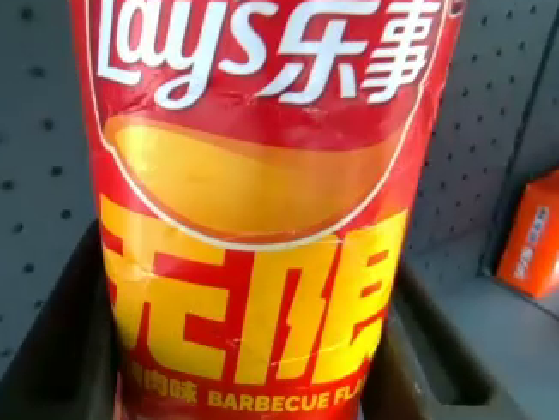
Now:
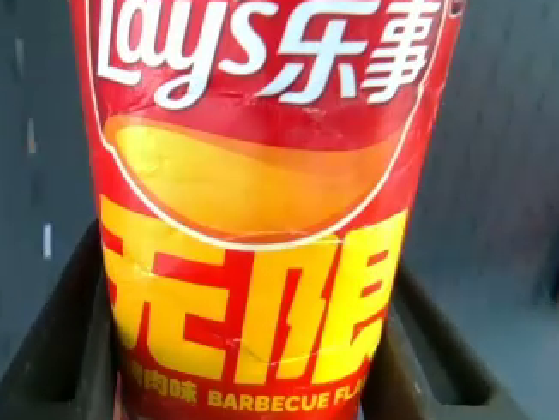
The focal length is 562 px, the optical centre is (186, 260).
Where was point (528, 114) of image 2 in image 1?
[449, 134]
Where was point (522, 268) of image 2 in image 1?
[462, 251]
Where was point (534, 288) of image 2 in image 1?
[475, 266]
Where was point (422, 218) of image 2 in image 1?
hidden
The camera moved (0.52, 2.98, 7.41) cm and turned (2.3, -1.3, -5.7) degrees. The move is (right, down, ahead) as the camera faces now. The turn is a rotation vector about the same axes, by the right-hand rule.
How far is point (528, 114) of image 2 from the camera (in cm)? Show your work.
In image 1: (449, 134)
Lens distortion: small
Without the rotation = (449, 134) rotated by (-2.3, 1.3, 5.7) degrees = (473, 184)
Shift in y = 184 - 114 = 70 px
Pixels from centre = 184 - 260 = -76 px
Depth = (focal length * move down - pixels from centre * move ahead) / shift = (562 * 2.98 - (-76) * 7.41) / 70 = (1674.76 - (-563.16)) / 70 = 2237.92 / 70 = 32.0 cm
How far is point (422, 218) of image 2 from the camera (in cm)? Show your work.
In image 1: hidden, so can't triangulate
Estimated depth ~ 32.6 cm
